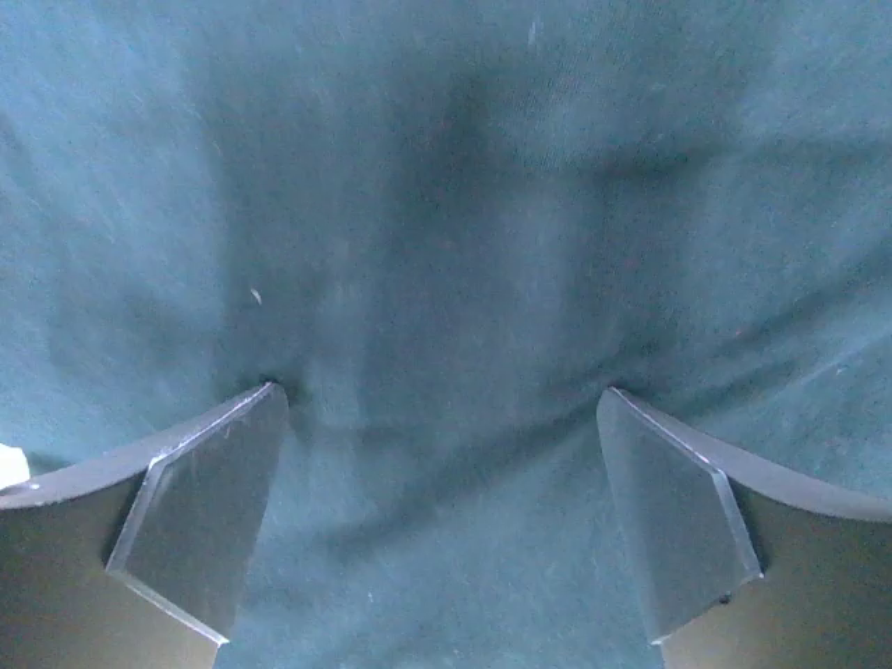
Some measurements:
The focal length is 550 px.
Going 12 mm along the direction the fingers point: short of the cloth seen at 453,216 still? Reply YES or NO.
YES.
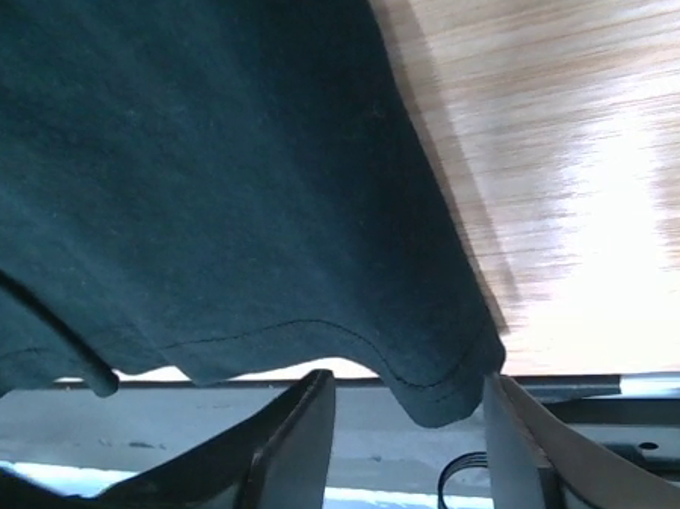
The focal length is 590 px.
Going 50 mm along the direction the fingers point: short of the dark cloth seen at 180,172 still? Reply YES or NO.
NO.
